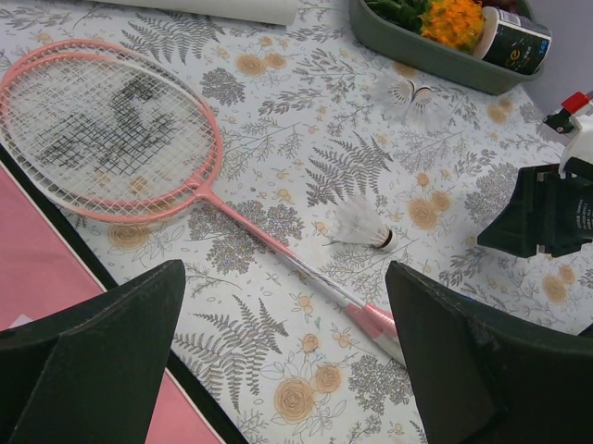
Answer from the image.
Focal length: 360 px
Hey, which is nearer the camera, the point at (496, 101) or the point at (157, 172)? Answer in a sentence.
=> The point at (157, 172) is in front.
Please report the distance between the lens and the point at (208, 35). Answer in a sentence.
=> The camera is 0.505 m from the point at (208, 35).
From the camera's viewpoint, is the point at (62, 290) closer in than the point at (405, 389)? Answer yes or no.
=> Yes
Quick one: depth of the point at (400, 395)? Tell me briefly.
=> Maybe 0.388 m.
